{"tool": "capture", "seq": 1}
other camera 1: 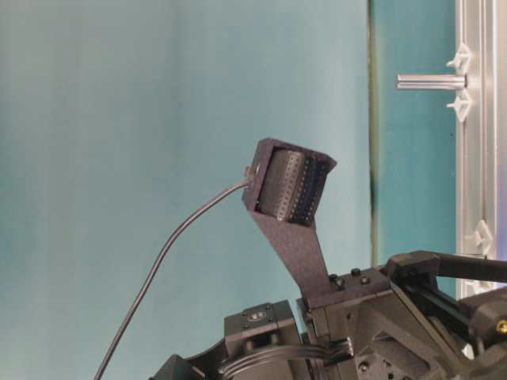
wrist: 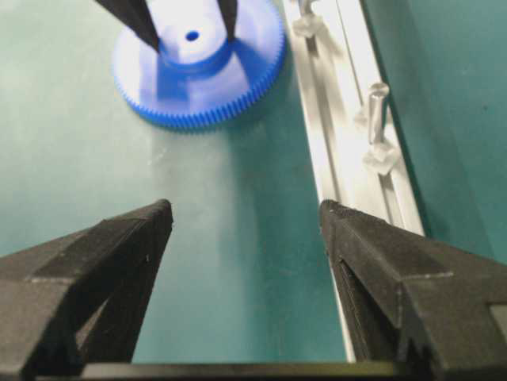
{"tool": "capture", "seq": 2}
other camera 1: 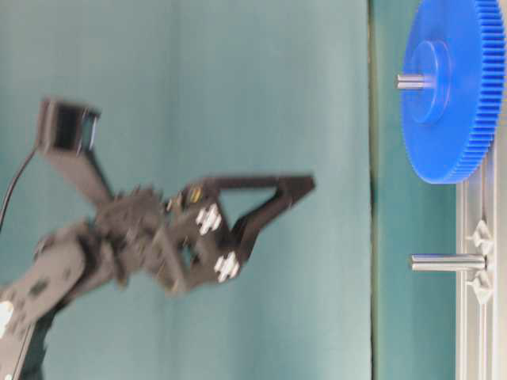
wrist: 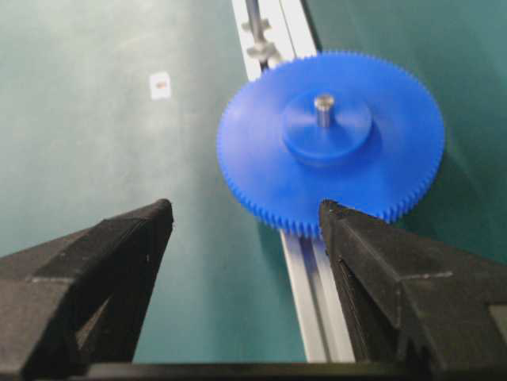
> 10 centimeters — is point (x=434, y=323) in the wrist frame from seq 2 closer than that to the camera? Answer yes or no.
yes
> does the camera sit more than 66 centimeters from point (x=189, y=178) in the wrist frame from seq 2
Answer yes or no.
no
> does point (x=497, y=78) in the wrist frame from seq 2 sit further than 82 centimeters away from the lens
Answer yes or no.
no
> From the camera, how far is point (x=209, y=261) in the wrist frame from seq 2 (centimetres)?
34.2
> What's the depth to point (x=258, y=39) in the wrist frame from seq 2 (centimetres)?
40.3
